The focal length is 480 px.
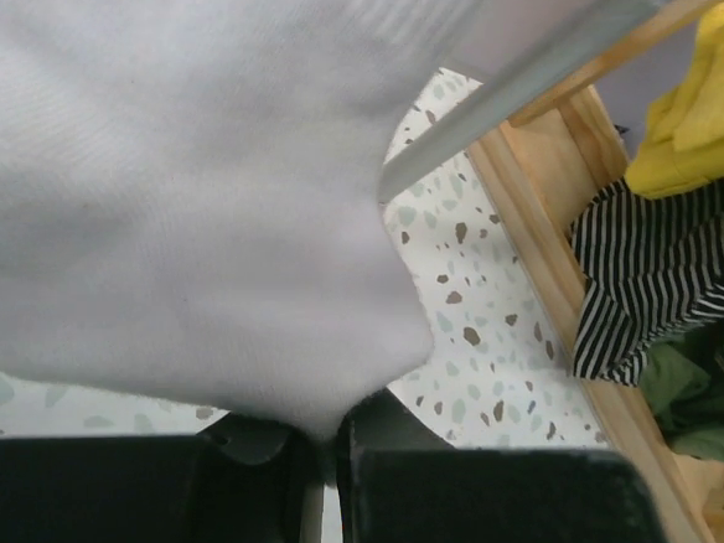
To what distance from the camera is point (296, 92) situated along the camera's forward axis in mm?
83

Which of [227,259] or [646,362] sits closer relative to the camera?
[227,259]

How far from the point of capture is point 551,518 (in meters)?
0.03

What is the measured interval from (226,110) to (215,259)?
0.081 ft

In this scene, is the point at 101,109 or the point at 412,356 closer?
the point at 101,109

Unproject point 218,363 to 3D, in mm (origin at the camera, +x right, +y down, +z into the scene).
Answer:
(-25, 16, 85)

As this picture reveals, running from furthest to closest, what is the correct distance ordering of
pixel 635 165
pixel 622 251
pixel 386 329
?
pixel 622 251 > pixel 635 165 > pixel 386 329

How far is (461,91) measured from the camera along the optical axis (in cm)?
53.6

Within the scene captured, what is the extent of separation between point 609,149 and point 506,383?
36.0 centimetres

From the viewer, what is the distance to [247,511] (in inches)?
1.87

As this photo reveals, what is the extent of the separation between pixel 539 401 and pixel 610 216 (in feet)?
0.69

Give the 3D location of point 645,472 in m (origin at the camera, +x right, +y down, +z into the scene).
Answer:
(0.291, 0.207, 0.493)

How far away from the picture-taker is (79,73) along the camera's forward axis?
0.234 ft

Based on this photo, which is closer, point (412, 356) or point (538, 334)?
point (412, 356)

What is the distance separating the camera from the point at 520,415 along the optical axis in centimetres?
44.9

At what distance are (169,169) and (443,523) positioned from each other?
67 mm

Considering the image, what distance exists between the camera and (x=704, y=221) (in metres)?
0.41

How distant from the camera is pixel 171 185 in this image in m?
0.08

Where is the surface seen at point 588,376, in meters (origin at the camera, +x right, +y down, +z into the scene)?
(0.210, 0.097, 0.448)

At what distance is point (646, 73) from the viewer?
61.1 cm

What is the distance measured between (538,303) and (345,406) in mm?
463

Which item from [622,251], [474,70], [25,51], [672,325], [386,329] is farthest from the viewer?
[474,70]

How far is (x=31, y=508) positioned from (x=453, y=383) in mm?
406
